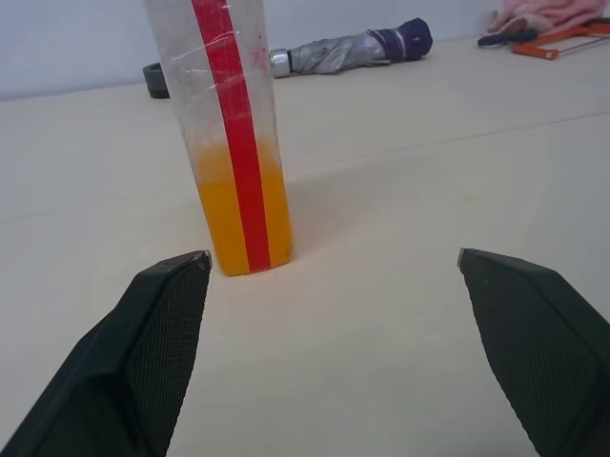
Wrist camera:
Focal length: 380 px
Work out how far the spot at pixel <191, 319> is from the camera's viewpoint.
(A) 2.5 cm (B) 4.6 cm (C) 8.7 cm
(C)

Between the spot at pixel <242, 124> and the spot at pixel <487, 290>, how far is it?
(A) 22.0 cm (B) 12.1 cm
(B)

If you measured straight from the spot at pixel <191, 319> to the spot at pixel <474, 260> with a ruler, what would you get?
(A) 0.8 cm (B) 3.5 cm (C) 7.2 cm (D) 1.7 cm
(C)

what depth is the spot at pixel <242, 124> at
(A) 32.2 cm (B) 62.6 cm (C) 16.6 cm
(C)

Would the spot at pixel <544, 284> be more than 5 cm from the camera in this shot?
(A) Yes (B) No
(A)

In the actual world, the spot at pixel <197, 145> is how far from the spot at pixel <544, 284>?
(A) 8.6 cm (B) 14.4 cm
(B)

